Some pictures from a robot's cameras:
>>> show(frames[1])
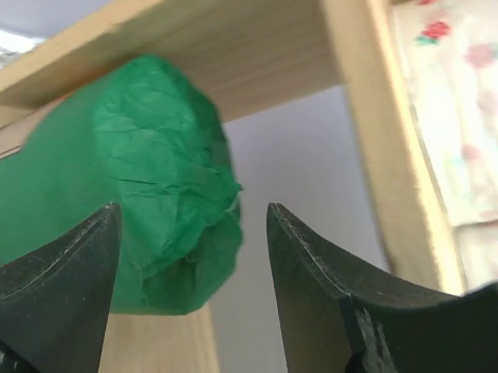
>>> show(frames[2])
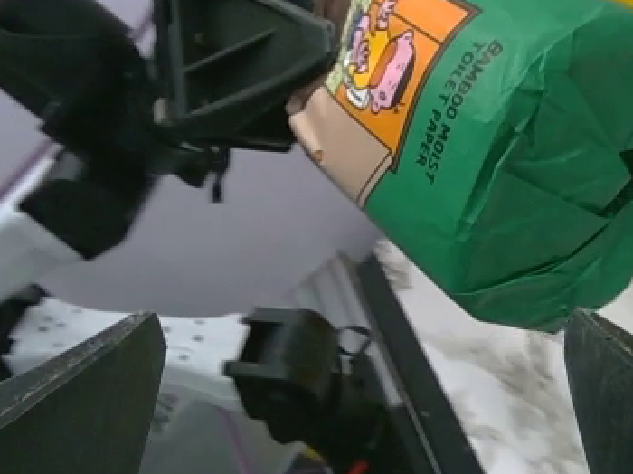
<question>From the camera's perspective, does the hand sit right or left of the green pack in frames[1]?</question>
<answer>Right</answer>
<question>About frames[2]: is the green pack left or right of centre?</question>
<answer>Right</answer>
